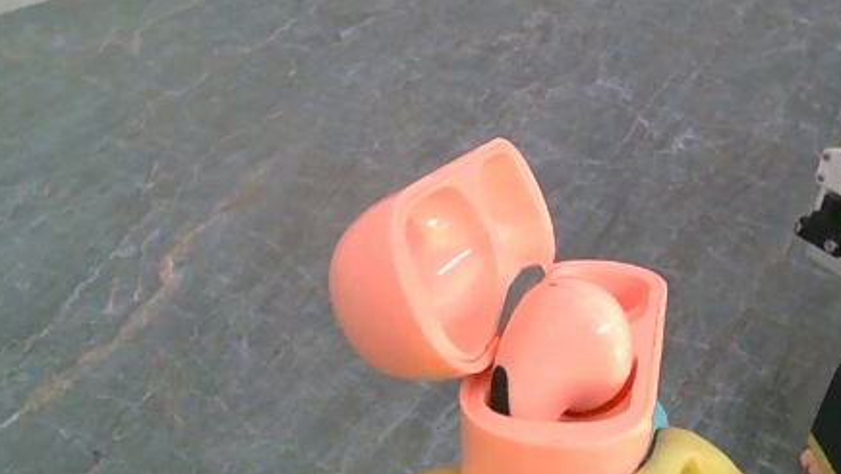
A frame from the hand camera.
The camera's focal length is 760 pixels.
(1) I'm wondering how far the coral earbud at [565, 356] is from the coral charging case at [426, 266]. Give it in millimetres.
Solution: 18 millimetres.
